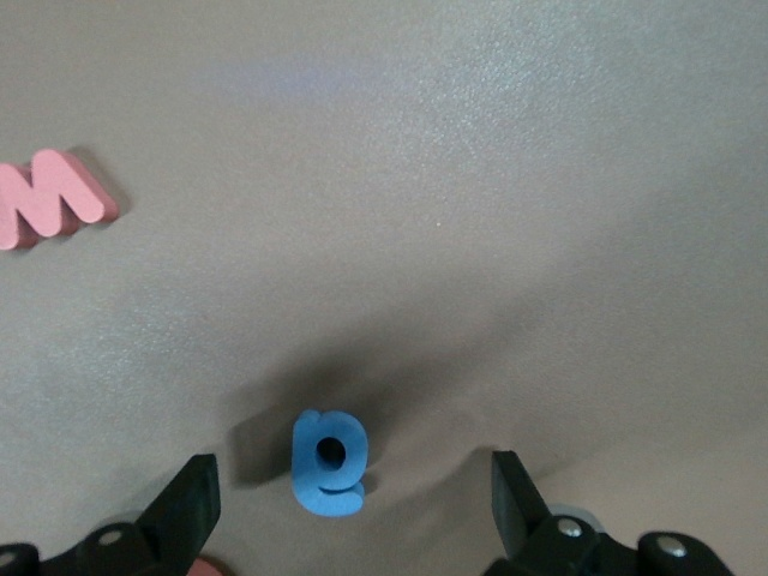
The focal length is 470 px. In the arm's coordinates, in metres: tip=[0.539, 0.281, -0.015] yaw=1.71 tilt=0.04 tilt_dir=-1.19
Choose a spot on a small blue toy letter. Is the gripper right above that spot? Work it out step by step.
Small blue toy letter: at (329, 462)
Going straight down, the gripper lands at: (356, 459)
Error right in the image ≈ -0.007 m
Error up in the image ≈ 0.005 m
Image right, in the arm's axes = (cos(yaw), sin(yaw)) = (cos(1.71), sin(1.71)) = (-0.139, 0.990)
Image up, in the arm's axes = (-sin(yaw), cos(yaw)) = (-0.990, -0.139)
Move = error right × image right + error up × image up = -0.007 × (-0.139, 0.990) + 0.005 × (-0.990, -0.139) = (-0.004, -0.008) m
Goal = tip + move = (0.539, 0.281) + (-0.004, -0.008) = (0.535, 0.273) m
Distance to move = √((-0.004)² + (-0.008)²) = 0.009 m
Lined up (within 0.02 m)? 0.009 < 0.02, so yes
